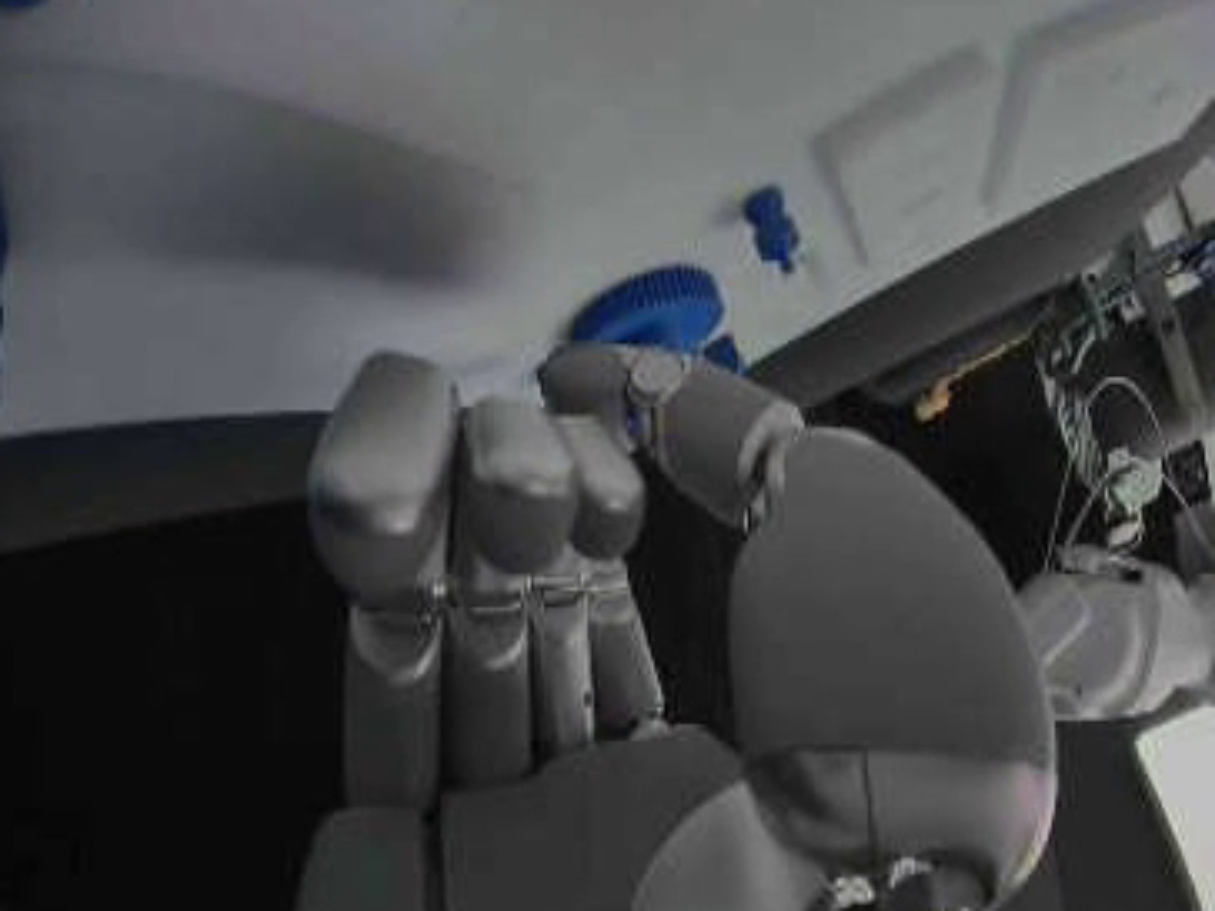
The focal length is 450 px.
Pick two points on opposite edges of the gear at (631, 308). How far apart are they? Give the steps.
Actual size ≈ 4.9 cm
Opposite edges: (582, 308), (722, 308)
Apparent size = 722 - 582 = 140 px
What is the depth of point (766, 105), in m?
0.090
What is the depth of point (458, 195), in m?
0.083
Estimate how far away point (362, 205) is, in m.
0.072
